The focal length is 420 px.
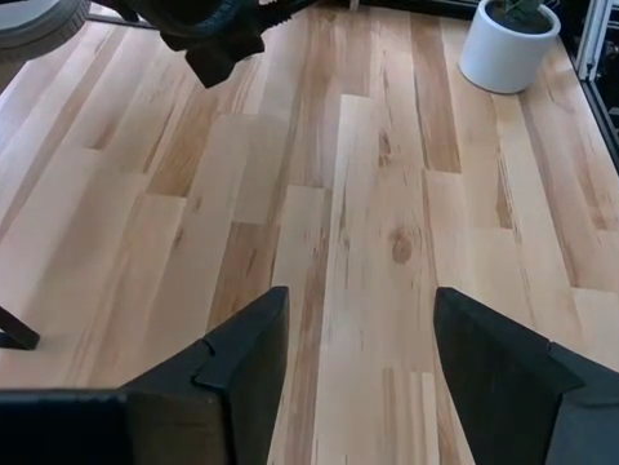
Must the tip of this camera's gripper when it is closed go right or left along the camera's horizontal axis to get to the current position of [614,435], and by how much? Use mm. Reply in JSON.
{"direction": "right", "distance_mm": 21}

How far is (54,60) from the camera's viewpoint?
0.478 metres

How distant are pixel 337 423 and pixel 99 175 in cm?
30.0

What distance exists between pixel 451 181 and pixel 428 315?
0.507 ft

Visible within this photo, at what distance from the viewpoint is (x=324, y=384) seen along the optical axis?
0.997ft

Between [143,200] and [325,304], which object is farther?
[143,200]

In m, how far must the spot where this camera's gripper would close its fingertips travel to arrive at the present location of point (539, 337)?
0.043

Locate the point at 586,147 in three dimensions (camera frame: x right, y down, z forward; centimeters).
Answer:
(32.2, -9.8, 46.6)

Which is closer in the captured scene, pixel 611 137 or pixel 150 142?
pixel 150 142

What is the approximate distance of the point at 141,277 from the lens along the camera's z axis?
0.341 metres

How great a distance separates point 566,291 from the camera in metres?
0.360

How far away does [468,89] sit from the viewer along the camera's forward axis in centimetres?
50.7

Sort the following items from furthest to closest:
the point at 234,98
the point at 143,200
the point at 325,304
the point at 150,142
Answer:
the point at 234,98, the point at 150,142, the point at 143,200, the point at 325,304

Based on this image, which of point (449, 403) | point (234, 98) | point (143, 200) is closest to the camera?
point (449, 403)

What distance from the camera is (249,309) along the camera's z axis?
0.090m

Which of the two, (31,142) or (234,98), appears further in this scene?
(234,98)

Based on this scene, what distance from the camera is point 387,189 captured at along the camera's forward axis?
1.345ft

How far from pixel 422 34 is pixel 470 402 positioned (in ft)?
1.929

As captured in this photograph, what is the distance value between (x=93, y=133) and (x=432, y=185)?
1.117 feet

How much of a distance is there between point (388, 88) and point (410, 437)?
0.380 metres

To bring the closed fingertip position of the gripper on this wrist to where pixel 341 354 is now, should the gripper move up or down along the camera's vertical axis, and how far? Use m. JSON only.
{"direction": "down", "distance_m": 0.073}

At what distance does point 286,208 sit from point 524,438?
0.332 metres

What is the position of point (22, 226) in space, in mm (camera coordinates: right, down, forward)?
(-239, -5, 359)

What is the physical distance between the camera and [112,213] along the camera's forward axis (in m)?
0.371

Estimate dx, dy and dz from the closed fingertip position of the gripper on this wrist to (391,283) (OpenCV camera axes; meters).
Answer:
(0.054, 0.023, 0.244)

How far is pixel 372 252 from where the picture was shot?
0.369 m

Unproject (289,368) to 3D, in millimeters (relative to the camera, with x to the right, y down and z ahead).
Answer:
(-14, 100, 308)
